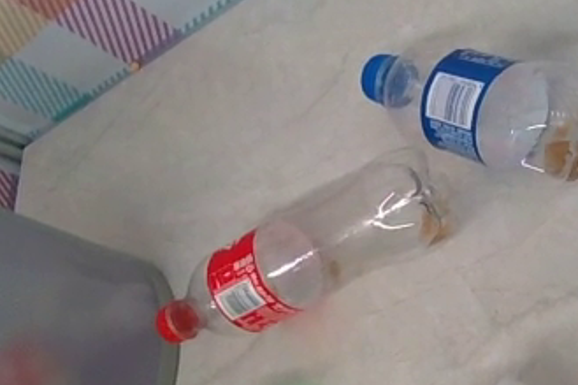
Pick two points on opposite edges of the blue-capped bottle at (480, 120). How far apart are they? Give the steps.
Actual size: about 5.5 cm
Endpoints: (474, 160), (490, 54)
Size in pixels = sqrt((490 - 474)^2 + (160 - 54)^2) = 107 px
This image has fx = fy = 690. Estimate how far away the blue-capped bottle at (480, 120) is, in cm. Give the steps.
Depth = focal length * actual size / size in pixels = 690 * 5.5 / 107 = 35.5 cm
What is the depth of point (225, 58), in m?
0.61
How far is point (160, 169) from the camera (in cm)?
63.8
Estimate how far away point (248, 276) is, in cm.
42.6
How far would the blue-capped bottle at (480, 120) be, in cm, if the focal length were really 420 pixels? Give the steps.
Depth = focal length * actual size / size in pixels = 420 * 5.5 / 107 = 21.6 cm
